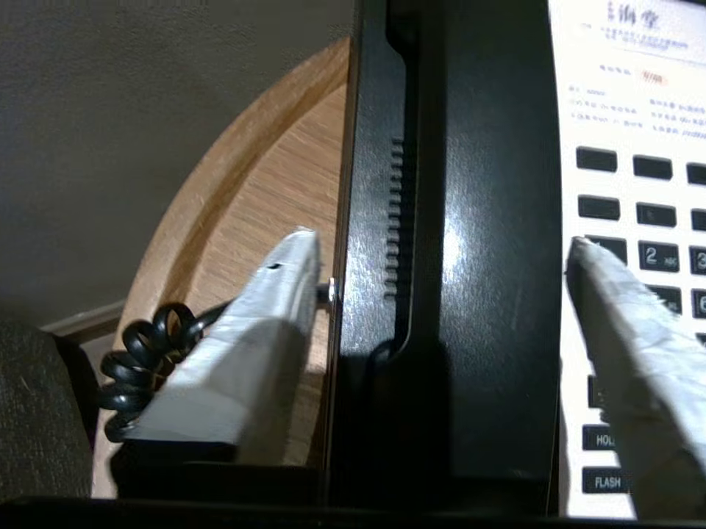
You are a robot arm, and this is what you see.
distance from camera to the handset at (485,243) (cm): 11.8
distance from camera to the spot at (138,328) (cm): 15.6
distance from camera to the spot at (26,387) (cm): 49.2
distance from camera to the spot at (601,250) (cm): 9.1
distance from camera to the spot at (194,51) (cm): 33.3
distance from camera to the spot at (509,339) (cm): 11.4
